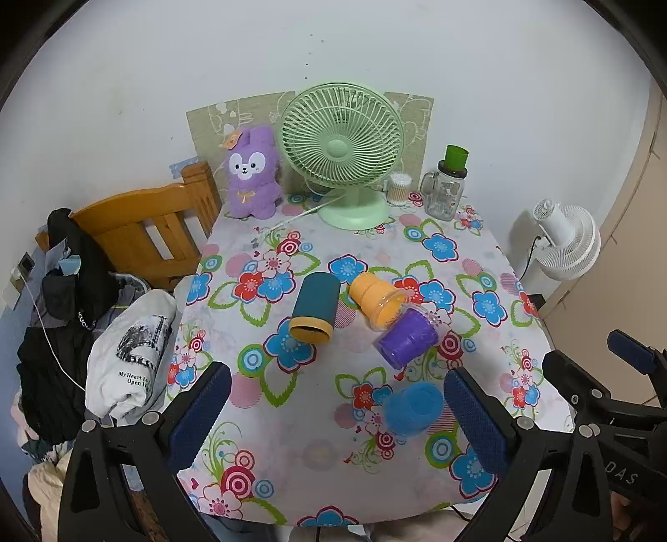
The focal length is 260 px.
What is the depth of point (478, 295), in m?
0.449
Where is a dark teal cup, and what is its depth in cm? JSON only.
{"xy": [314, 308], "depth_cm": 37.1}
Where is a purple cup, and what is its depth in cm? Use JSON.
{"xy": [407, 340], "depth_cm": 33.8}
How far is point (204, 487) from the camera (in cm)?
24.8
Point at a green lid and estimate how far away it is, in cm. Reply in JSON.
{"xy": [456, 158], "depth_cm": 46.8}
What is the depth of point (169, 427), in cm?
6.1
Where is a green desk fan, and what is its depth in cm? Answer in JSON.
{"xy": [341, 154], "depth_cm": 37.9}
